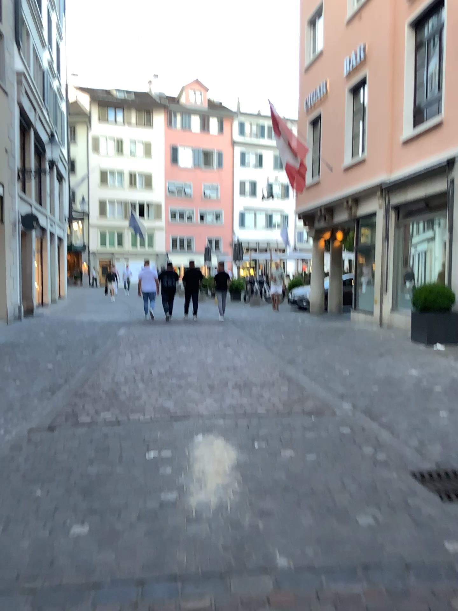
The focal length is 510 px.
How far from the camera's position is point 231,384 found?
487 centimetres

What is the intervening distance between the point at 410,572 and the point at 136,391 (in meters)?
3.07

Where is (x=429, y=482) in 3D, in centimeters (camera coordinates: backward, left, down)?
(-296, -118, 107)

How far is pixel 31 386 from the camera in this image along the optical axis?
4840mm

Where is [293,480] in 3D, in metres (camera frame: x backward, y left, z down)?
(-3.12, -0.40, 1.12)

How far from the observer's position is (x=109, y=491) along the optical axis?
9.42ft

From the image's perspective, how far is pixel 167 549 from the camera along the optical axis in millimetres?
2250

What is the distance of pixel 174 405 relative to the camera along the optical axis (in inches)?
169

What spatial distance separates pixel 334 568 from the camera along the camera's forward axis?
7.00 feet

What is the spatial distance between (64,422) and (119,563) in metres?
1.97

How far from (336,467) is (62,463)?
175 centimetres

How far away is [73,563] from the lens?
7.23ft

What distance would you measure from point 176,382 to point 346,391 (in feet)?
5.30

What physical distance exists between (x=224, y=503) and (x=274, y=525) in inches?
13.3

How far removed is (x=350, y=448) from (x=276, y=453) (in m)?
0.53

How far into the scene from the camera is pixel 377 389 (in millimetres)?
4746

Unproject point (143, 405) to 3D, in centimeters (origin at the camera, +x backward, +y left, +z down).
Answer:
(-430, 72, 91)

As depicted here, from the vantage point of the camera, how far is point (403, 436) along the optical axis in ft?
12.0
